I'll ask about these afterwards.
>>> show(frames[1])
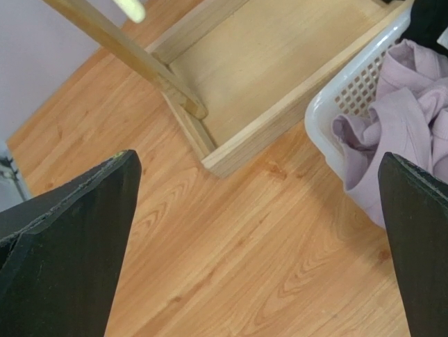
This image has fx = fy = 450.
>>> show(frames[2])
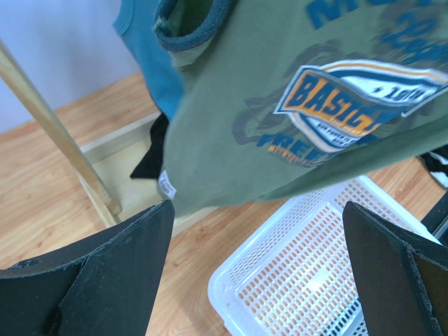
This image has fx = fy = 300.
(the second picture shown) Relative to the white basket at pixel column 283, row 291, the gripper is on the left.
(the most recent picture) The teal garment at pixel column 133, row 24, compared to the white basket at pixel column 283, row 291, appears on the left side in the image.
